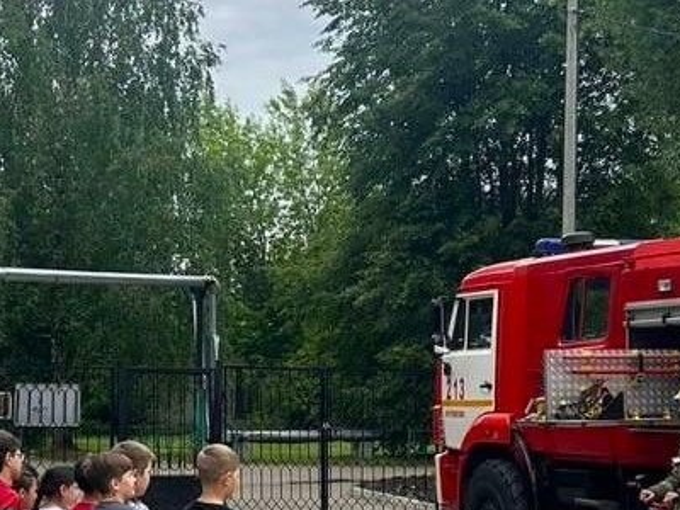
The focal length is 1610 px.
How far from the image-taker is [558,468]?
1424 cm

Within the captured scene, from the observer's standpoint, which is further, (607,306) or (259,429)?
(259,429)

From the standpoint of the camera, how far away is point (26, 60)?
39390mm

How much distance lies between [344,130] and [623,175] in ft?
22.0

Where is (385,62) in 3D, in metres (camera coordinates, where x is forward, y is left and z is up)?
(37.11, -1.03, 4.43)

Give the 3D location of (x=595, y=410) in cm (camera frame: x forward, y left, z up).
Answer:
(1341, -213, -129)

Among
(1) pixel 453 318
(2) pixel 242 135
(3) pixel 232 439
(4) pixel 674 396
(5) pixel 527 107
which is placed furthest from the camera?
(2) pixel 242 135

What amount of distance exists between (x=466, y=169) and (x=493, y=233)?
1896mm

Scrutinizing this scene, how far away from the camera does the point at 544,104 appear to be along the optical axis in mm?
36348

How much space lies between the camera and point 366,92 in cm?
3766

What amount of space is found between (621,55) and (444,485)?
13942 millimetres

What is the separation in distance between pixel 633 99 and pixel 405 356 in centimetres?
739

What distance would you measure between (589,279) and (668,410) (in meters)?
1.83

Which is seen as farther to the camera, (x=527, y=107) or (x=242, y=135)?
(x=242, y=135)

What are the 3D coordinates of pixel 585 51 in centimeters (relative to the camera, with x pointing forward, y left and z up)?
(3698, -561, 464)

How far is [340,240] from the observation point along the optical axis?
129 feet

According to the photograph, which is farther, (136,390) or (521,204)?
(521,204)

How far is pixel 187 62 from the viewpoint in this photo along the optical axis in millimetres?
42405

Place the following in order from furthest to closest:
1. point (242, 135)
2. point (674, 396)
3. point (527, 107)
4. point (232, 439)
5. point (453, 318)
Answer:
point (242, 135), point (527, 107), point (232, 439), point (453, 318), point (674, 396)

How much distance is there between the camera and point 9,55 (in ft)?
130

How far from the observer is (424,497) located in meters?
25.2

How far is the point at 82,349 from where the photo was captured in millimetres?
38885

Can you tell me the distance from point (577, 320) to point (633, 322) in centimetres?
114
